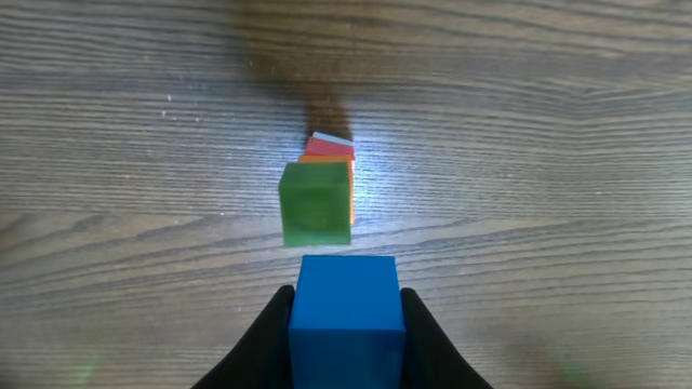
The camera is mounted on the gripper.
the matte green cube at 316,203 aperture needed (centimeters) = 2.6
the blue cube at 346,325 z-depth (centimeters) = 8.0
the wood-grain bench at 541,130 → the matte green cube at 316,203 length (centimeters) = 17.2
the wood-grain bench camera depth (centimeters) = 22.6
viewer distance to the matte green cube at 316,203 (centimeters) = 13.4
